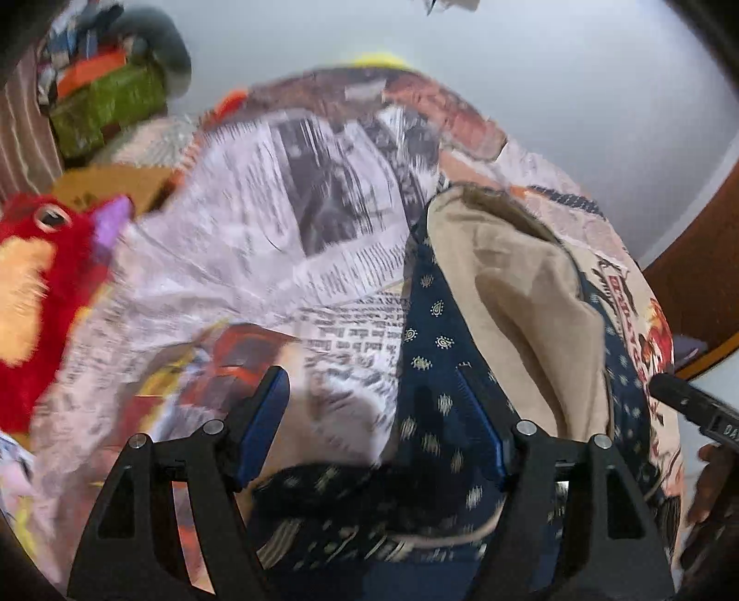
**Question:** How far is pixel (154, 308) from me, looking through this camera? Report lengths in centimeters. Just the number.
**Answer:** 17.0

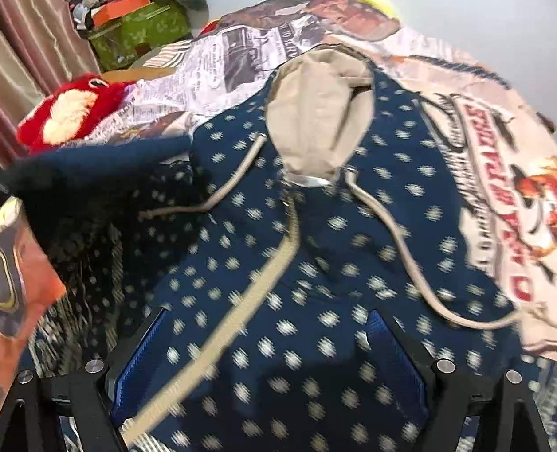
**Question:** How far is pixel (344, 22) from me, looking through this camera? Report lengths in centimeters. Just the number.
**Answer:** 39.4

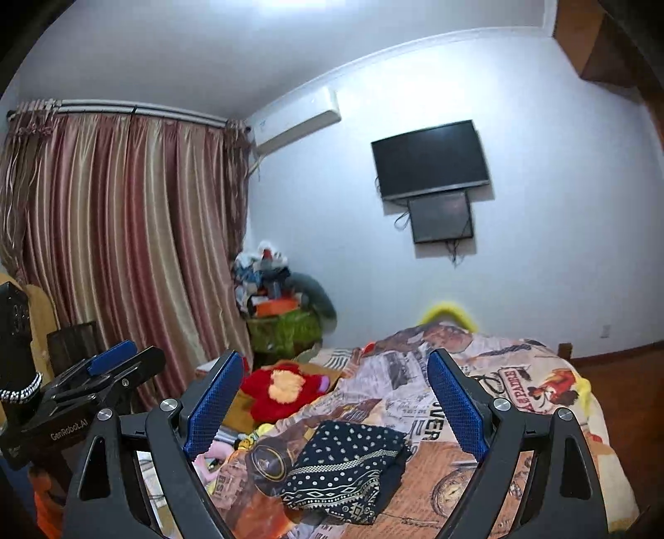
**Question:** How far is pixel (372, 74) from me, looking through this camera? Report lengths in centimeters. Just the number.
**Answer:** 150.0

